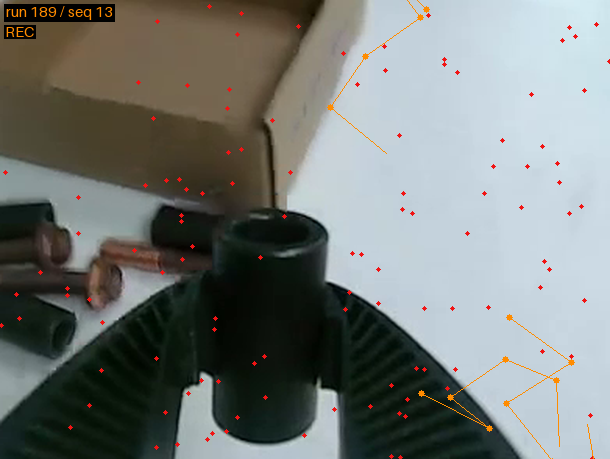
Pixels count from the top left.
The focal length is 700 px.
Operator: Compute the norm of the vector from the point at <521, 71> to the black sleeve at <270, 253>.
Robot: The real-world distance between the point at <521, 71> and the black sleeve at <270, 253> is approximately 0.277 metres.
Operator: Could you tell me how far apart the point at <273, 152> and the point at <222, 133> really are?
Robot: The point at <273, 152> and the point at <222, 133> are 0.021 metres apart.
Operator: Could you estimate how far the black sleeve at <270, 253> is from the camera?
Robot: Measured from the camera, the black sleeve at <270, 253> is 0.125 metres away.
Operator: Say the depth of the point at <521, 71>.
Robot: The photo places the point at <521, 71> at a depth of 0.361 metres.
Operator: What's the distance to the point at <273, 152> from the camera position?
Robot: In camera coordinates, the point at <273, 152> has a depth of 0.272 metres.
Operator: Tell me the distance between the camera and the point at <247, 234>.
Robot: Measured from the camera, the point at <247, 234> is 0.140 metres away.
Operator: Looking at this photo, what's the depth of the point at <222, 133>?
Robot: The distance from the camera to the point at <222, 133> is 0.268 metres.
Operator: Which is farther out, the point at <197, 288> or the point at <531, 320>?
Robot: Of the pair the point at <197, 288> and the point at <531, 320>, the one farther out is the point at <531, 320>.
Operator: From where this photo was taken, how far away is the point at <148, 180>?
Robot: The distance between the camera and the point at <148, 180> comes out to 0.305 metres.
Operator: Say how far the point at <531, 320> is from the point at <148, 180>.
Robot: The estimated distance from the point at <148, 180> to the point at <531, 320> is 0.167 metres.
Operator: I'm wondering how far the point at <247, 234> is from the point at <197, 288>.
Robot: The distance from the point at <197, 288> to the point at <247, 234> is 0.015 metres.
